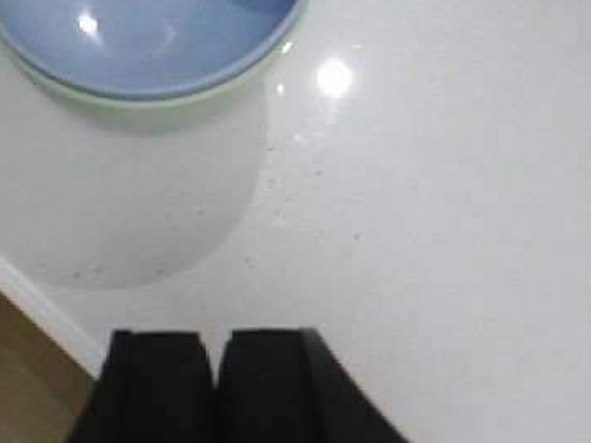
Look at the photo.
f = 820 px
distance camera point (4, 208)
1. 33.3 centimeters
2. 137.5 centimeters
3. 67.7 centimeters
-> 1
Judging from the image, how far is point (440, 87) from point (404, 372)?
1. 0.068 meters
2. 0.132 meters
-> 2
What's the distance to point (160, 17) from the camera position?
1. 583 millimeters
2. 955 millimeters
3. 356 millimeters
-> 3
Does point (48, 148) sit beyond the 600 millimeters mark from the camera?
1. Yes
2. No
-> 2
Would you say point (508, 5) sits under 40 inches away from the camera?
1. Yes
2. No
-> 1
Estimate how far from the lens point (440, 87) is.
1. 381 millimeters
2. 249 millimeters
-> 1
